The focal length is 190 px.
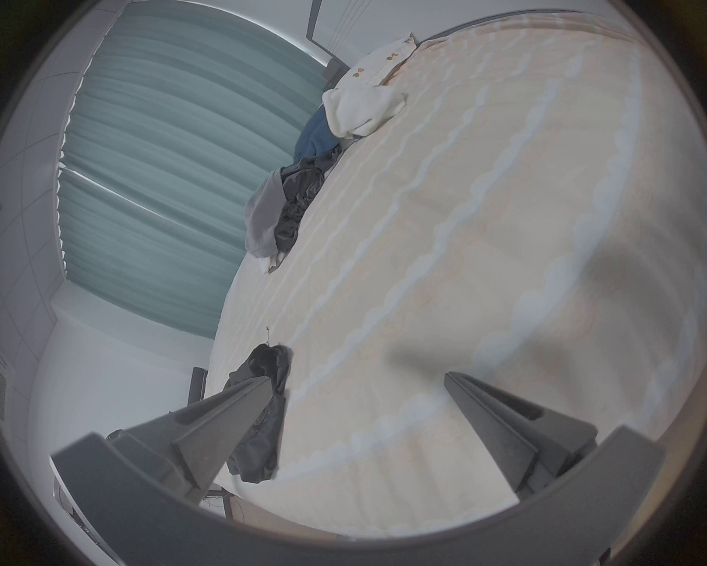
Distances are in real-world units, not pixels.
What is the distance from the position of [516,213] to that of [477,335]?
0.257ft

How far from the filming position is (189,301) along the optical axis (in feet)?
6.015

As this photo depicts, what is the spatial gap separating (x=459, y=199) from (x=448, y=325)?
3.76 inches

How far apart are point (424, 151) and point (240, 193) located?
1.657 meters

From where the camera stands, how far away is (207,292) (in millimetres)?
1849

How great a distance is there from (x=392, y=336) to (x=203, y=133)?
5.918ft

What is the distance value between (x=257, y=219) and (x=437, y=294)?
0.408 meters

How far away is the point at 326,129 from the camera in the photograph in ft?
1.108

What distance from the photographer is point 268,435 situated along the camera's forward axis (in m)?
0.187

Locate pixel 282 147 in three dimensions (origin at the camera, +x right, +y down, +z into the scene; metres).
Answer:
(-0.539, -1.041, 1.235)

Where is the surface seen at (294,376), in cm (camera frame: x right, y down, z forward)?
(-7.1, 11.4, 21.5)

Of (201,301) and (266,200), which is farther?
(201,301)

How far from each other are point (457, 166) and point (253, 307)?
54.4 centimetres

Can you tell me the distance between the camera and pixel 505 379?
7.1 cm

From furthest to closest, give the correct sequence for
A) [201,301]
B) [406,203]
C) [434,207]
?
[201,301]
[406,203]
[434,207]

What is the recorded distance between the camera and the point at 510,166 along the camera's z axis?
0.098 metres

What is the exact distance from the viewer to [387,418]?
0.110m

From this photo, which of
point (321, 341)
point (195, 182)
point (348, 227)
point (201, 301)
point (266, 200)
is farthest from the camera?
point (201, 301)

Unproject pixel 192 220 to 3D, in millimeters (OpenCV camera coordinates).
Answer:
(-1411, -556, 1330)

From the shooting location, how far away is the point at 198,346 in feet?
6.977

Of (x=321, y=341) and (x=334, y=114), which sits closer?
(x=321, y=341)

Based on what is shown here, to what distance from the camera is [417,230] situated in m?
0.151
